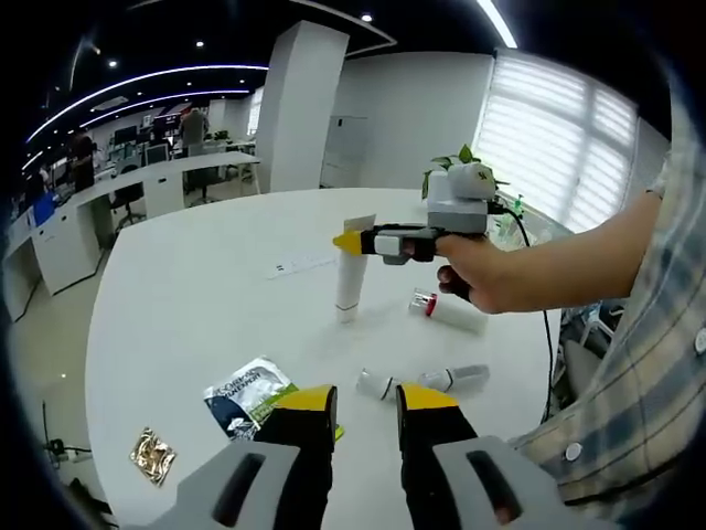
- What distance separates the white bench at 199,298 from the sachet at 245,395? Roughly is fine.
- 9 inches
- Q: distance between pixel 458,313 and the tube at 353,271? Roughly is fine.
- 10 inches
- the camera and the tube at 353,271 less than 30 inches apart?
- yes
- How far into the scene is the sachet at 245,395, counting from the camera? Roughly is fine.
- 10 inches
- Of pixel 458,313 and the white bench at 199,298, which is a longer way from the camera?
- pixel 458,313
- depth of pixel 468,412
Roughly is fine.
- 11 inches
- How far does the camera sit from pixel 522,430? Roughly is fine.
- 10 inches
